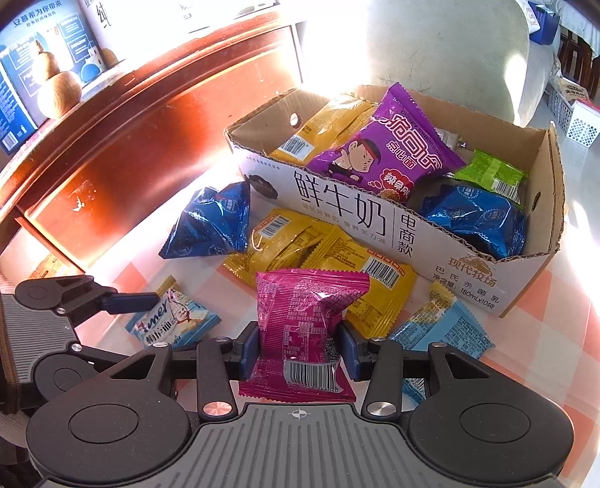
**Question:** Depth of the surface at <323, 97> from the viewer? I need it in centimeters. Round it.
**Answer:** 32

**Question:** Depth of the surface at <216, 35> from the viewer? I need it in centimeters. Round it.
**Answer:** 23

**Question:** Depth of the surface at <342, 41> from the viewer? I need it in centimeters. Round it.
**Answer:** 29

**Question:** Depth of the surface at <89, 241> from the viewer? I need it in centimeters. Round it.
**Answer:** 28

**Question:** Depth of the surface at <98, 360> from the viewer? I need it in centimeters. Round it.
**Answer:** 12

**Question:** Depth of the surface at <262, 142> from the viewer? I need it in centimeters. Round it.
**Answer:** 28

